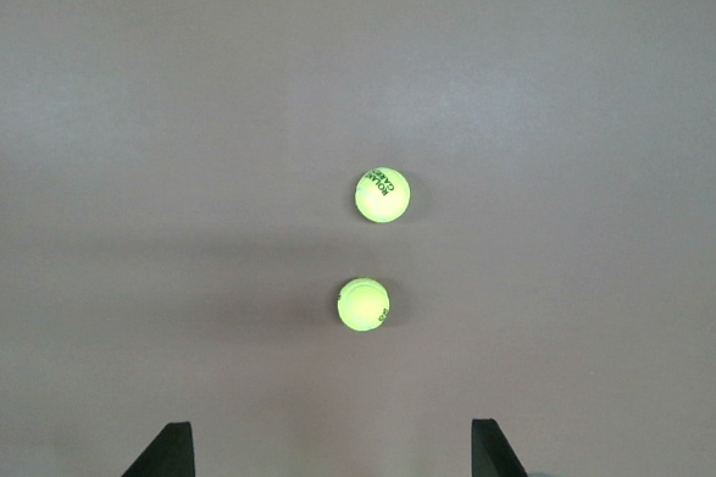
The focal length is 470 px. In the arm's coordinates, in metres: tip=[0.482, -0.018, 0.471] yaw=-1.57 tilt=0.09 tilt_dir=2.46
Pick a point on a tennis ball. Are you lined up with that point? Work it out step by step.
Tennis ball: pixel (362, 303)
Where the gripper would land: (371, 236)
Offset right in the picture ≈ -0.010 m
Offset up in the picture ≈ -0.075 m
Picture right, in the arm's axes = (cos(yaw), sin(yaw)) = (cos(-1.57), sin(-1.57)) = (0.001, -1.000)
Picture up, in the arm's axes = (-sin(yaw), cos(yaw)) = (1.000, 0.001)
Move = offset right · picture right + offset up · picture up = -0.010 · (0.001, -1.000) + (-0.075) · (1.000, 0.001) = (-0.075, 0.010) m
New position = tip + move = (0.482, -0.018) + (-0.075, 0.010) = (0.407, -0.008) m
Distance to move = √((-0.075)² + 0.010²) = 0.076 m
Lined up (within 0.02 m)? 0.076 ≥ 0.02, so no
